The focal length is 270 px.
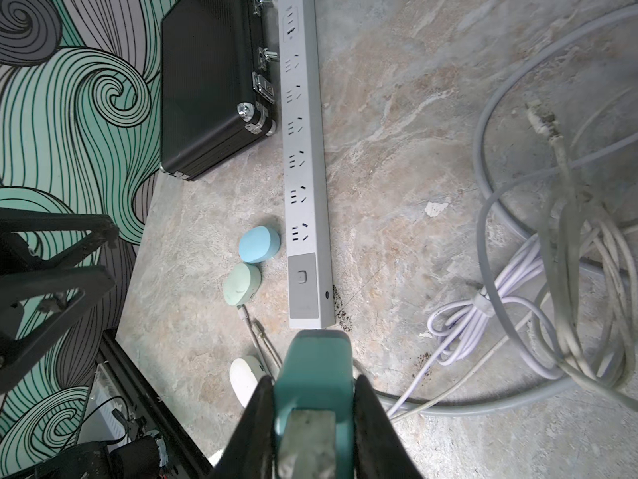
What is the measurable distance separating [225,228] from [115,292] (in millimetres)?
391

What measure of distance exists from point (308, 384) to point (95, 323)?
717 mm

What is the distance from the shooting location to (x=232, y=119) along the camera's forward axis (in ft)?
1.153

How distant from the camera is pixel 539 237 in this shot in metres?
0.220

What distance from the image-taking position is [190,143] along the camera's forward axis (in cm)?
39.3

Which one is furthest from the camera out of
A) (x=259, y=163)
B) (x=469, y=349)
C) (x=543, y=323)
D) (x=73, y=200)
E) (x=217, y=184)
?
(x=73, y=200)

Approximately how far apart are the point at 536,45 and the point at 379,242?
0.208 metres

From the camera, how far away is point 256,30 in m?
0.389

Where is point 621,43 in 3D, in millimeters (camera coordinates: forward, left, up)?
(210, -228, 139)

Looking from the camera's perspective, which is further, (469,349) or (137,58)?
(137,58)

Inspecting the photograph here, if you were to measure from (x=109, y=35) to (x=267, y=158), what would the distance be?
395 mm

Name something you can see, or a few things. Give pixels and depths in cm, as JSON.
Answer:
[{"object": "teal charger plug", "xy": [316, 361], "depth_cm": 8.5}]

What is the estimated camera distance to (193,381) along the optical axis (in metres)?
0.416

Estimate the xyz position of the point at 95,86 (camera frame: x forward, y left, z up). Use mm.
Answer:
(479, 414, 265)

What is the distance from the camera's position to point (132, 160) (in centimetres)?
55.7

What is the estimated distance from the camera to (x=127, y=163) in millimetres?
551

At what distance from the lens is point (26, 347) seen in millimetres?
144

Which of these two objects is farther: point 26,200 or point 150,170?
point 150,170
